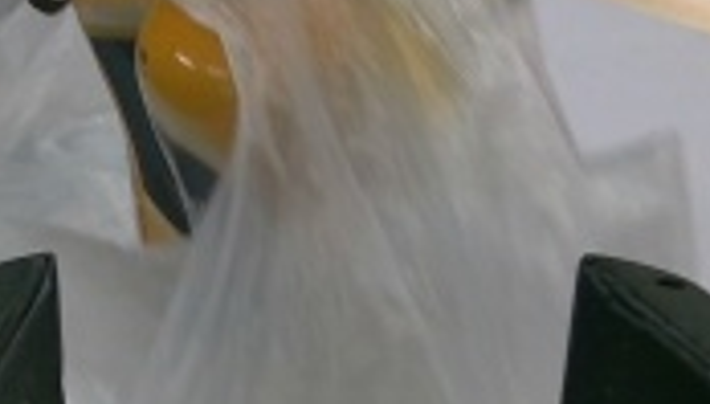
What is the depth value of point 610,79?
Around 42 cm.

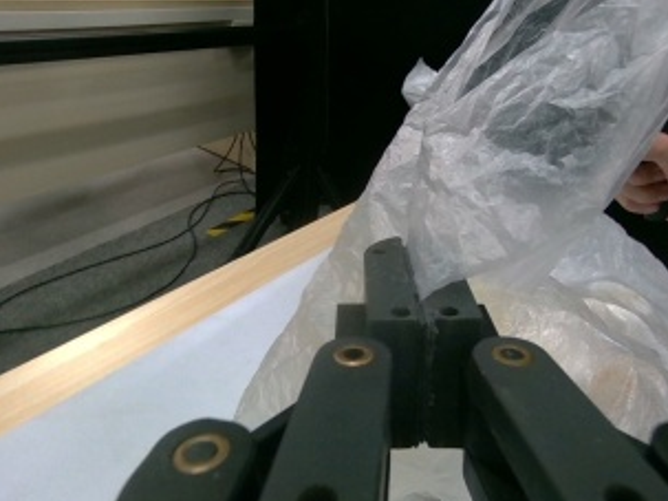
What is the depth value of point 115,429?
Around 33 cm.

